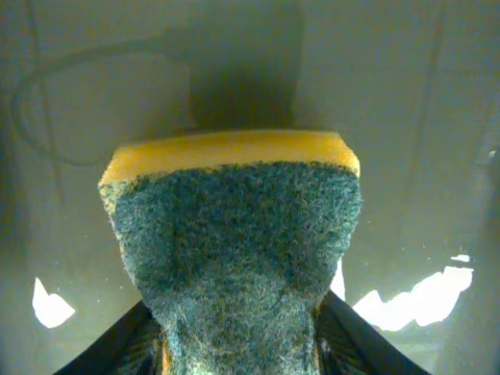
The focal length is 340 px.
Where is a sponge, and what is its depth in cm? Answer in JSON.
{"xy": [233, 203], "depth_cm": 6.7}
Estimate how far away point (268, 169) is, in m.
0.07
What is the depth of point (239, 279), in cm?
7.2
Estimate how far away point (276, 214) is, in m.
0.07
